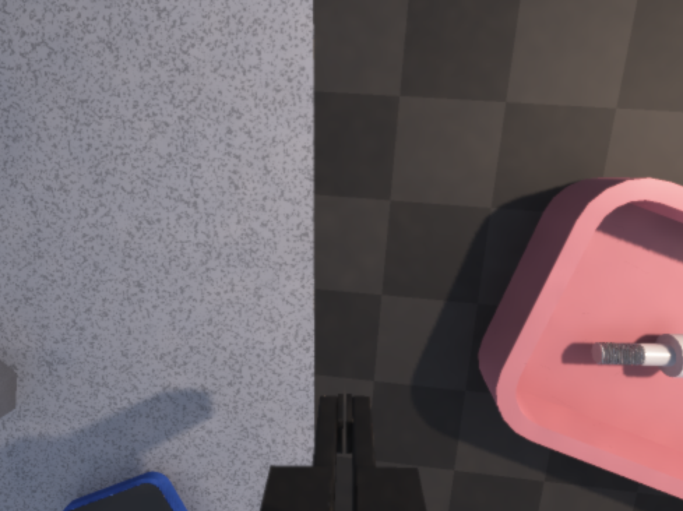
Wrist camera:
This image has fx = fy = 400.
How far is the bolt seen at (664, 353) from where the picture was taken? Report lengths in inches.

6.9

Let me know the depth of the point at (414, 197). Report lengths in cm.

18.8

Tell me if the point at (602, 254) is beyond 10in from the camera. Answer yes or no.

No

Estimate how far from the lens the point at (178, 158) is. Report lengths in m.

0.195

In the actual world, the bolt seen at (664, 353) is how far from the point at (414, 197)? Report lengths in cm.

12.9

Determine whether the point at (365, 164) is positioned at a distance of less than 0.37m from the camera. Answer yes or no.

Yes

